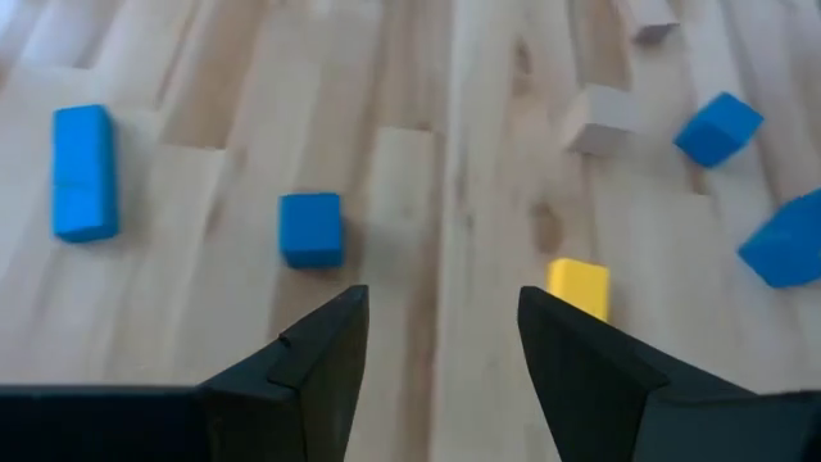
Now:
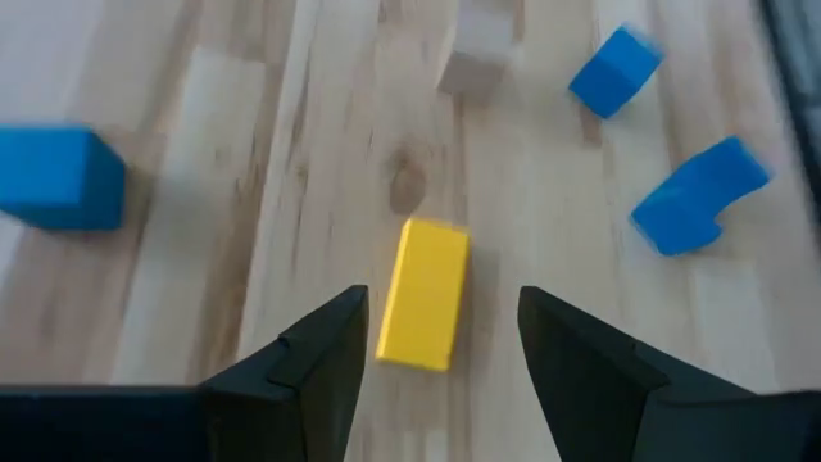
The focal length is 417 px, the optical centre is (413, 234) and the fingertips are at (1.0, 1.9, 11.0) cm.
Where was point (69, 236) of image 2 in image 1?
[311, 273]
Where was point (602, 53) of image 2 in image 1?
[705, 115]
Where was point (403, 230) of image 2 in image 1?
[554, 266]
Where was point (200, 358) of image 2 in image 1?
[409, 368]
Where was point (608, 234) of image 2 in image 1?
[720, 268]
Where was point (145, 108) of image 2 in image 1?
[349, 175]
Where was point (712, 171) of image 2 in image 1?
[813, 215]
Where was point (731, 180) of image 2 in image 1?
out of view
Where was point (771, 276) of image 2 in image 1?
out of view
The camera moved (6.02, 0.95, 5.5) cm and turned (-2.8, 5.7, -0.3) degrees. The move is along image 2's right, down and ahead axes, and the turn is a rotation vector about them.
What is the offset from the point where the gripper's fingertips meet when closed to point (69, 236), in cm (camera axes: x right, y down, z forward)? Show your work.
Same point in image 1: (311, 273)
Lens distortion: small
Without the rotation = (311, 273) rotated by (2.8, -5.7, 0.3) degrees = (266, 253)
Shift in x = 266 - 69 = 197 px
Pixels from centre = 266 - 413 = -147 px
Depth = (focal length · move right - pixels from centre · move ahead) / shift = (417 · 6.02 - (-147) · 5.5) / 197 = (2510.34 - (-808.5)) / 197 = 3318.84 / 197 = 16.8 cm
Right of the camera ≈ -14.0 cm
Down from the camera ≈ 0.1 cm
From the fingertips = (right, down, depth) - fingertips = (-14.0, 0.1, 16.8) - (1.0, 1.9, 11.0) = (-15.0, -1.8, 5.8) cm
If I closed now, would that point be between the fingertips? no
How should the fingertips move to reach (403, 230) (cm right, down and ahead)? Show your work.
Same point in image 1: (554, 266)
Lens distortion: small
Without the rotation = (554, 266) rotated by (2.8, -5.7, 0.3) degrees = (509, 246)
Shift in x = 509 - 403 = 106 px
Pixels from centre = 509 - 413 = 96 px
Depth = (focal length · move right - pixels from centre · move ahead) / shift = (417 · 6.02 - 96 · 5.5) / 106 = (2510.34 - 528) / 106 = 1982.34 / 106 = 18.7 cm
Right of the camera = (x - centre x) · depth / focal length = (403 - 413) · 18.7 / 417 = -0.4 cm
Down from the camera = (y - centre y) · depth / focal length = (230 - 234) · 18.7 / 417 = -0.2 cm
From the fingertips = (right, down, depth) - fingertips = (-0.4, -0.2, 18.7) - (1.0, 1.9, 11.0) = (-1.4, -2.1, 7.7) cm
If I closed now, would that point be between the fingertips? no
